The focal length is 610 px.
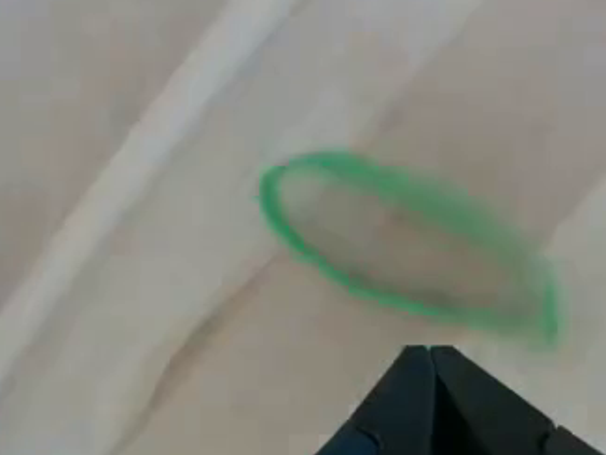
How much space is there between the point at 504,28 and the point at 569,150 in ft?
0.102

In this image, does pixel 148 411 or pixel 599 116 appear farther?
pixel 148 411

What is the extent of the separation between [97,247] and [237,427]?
0.186 ft

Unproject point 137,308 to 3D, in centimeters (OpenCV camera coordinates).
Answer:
(-4.1, 2.0, 15.2)

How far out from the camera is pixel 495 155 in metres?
0.137

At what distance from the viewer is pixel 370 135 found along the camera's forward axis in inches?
5.52

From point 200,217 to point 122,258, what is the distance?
0.022m

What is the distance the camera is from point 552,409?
142mm

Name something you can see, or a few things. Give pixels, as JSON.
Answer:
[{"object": "green rubber band", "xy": [403, 263]}]

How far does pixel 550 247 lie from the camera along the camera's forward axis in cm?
13.8

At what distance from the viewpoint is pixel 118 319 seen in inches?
6.01

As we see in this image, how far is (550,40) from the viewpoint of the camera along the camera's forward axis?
0.437ft

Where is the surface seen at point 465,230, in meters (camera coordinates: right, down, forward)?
(0.038, 0.001, 0.140)

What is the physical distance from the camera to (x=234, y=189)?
14.6cm

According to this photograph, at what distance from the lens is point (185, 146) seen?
146mm

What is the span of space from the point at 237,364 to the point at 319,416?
0.080ft
